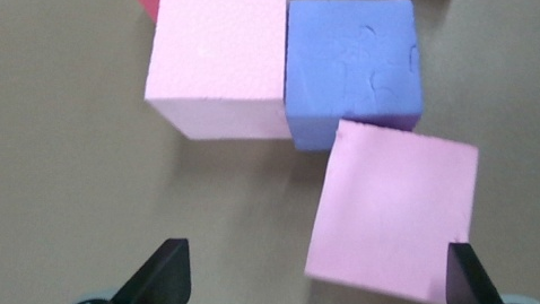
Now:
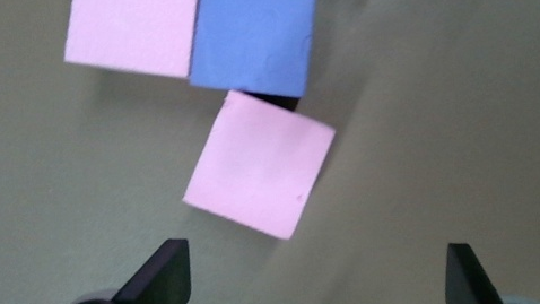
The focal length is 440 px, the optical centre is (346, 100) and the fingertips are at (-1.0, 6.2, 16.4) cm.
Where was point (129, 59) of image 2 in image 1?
[216, 88]
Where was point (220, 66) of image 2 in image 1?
[320, 91]
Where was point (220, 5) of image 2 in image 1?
[310, 28]
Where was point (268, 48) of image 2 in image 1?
[371, 64]
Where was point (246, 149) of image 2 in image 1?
[375, 189]
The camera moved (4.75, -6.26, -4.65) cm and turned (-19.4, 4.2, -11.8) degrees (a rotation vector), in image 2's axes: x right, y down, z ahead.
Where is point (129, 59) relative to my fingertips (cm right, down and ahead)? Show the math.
In image 1: (216, 88)
Lens distortion: small
Corrected for the turn = (216, 88) rotated by (19.4, -4.2, 11.8) degrees = (190, -104)
Disparity in y = -104 - 59 = -163 px
Pixels from centre = -104 - 100 = -204 px
Depth = (focal length * move down - pixels from centre * move ahead) / disparity = (440 * (-6.26) - (-204) * (-4.65)) / (-163) = (-2754.4 - 948.6) / (-163) = -3703 / (-163) = 22.7 cm
Right of the camera = (x - centre x) * depth / focal length = (129 - 346) * 22.7 / 440 = -11.2 cm
Down from the camera = (y - centre y) * depth / focal length = (59 - 100) * 22.7 / 440 = -2.1 cm
From the fingertips = (right, down, depth) - fingertips = (-11.2, -2.1, 22.7) - (-1.0, 6.2, 16.4) = (-10.2, -8.3, 6.3) cm
Between the fingers? no
